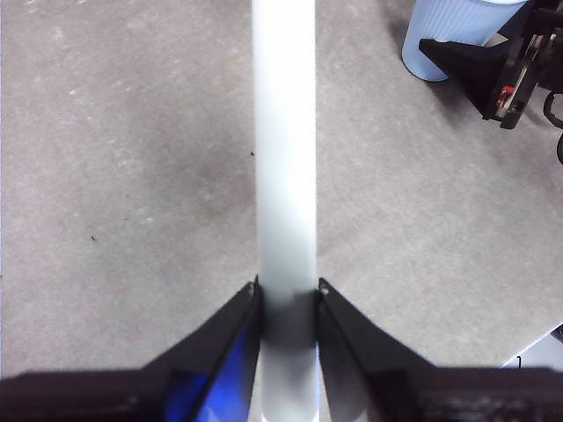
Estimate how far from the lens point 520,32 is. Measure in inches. 11.3 inches
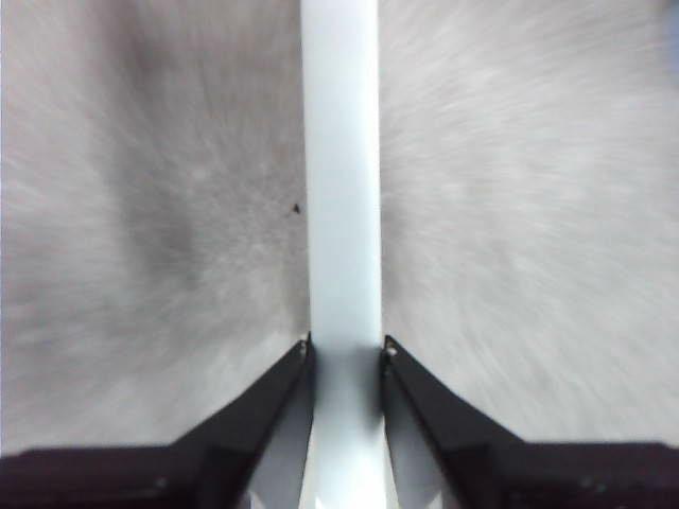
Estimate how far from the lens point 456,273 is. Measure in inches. 7.9 inches
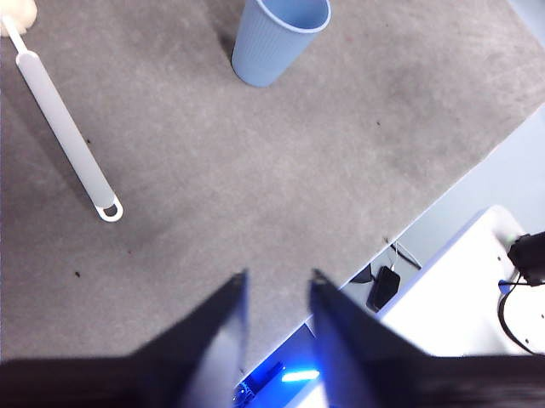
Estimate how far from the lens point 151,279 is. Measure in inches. 13.3 inches
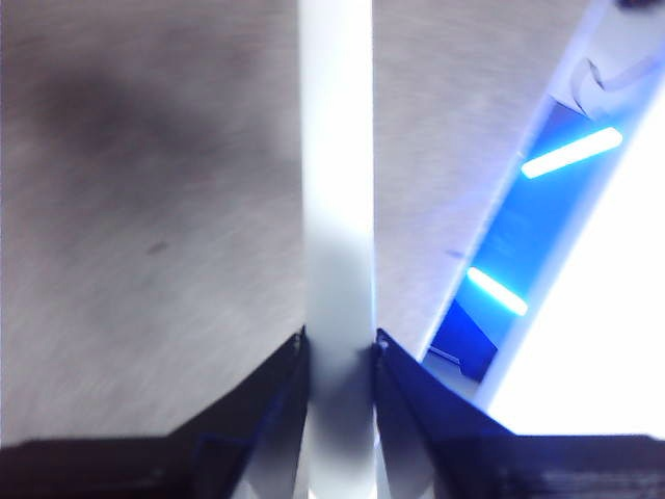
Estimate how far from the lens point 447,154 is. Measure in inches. 9.9 inches
